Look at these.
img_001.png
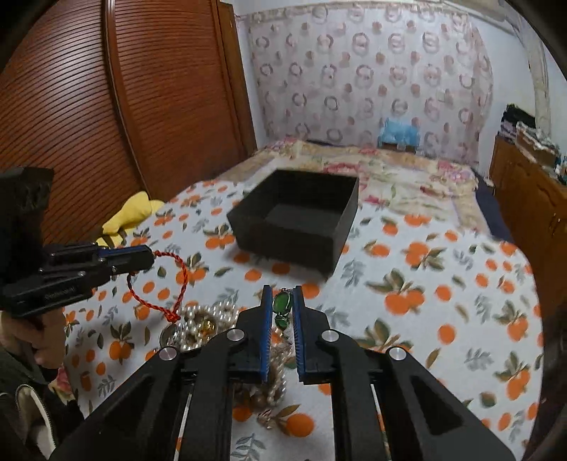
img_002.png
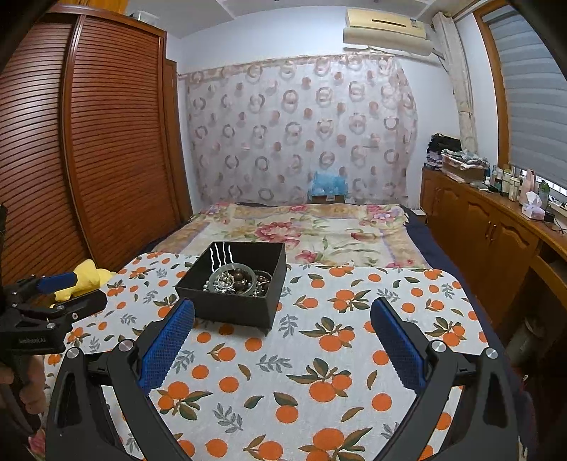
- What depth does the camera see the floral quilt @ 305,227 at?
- About 122.2 centimetres
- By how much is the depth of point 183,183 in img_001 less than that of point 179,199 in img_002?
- 35.8 centimetres
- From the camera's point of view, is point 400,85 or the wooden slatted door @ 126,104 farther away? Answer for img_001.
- Point 400,85
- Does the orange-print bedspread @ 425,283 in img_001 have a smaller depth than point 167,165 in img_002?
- Yes
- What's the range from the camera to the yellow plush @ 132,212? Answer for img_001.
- About 58.6 centimetres
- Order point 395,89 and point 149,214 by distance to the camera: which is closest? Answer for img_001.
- Point 149,214
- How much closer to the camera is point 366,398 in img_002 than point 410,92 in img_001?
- 115.9 centimetres
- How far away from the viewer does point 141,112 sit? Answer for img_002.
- About 89.1 centimetres
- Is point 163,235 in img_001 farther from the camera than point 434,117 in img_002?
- No
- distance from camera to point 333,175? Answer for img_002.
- About 202.7 centimetres
